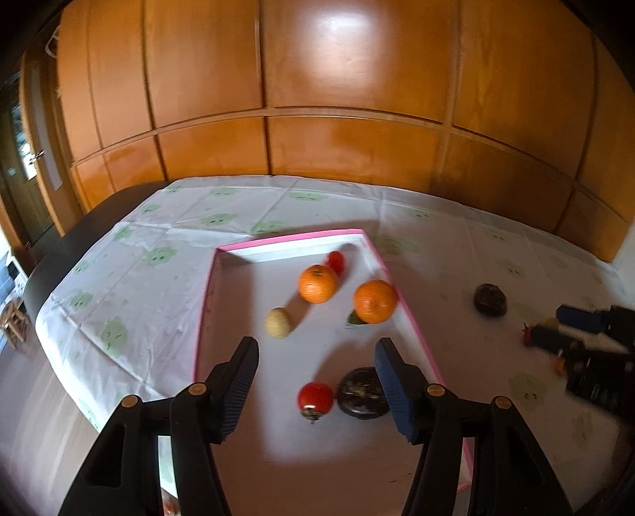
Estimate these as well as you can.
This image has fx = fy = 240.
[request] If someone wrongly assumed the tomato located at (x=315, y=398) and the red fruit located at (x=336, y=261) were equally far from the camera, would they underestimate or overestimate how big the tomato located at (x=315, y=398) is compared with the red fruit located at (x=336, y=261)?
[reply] overestimate
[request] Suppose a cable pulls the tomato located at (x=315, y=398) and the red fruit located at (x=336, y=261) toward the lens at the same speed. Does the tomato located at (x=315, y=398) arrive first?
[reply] yes
